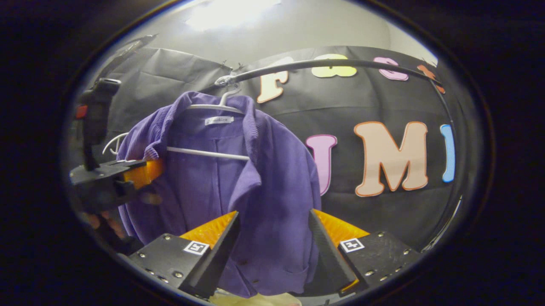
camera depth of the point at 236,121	8.9 in.
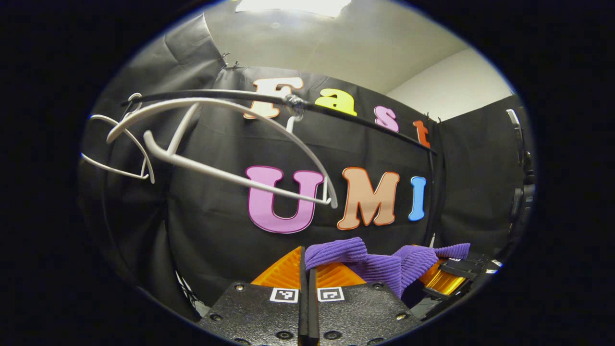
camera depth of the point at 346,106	28.0 in.
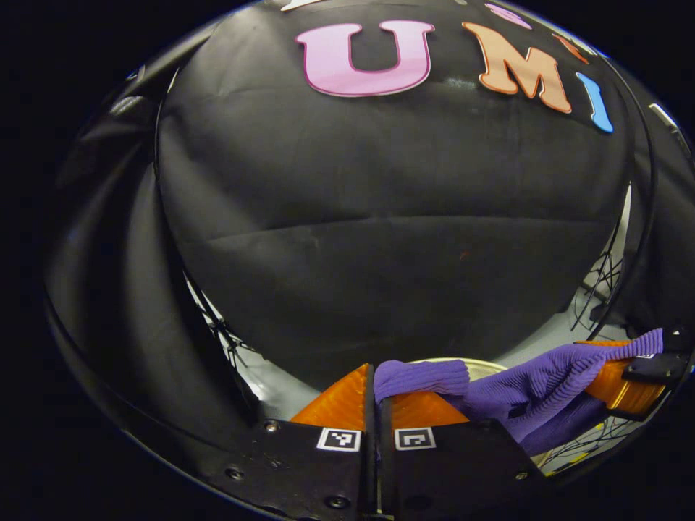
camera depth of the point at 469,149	14.4 in.
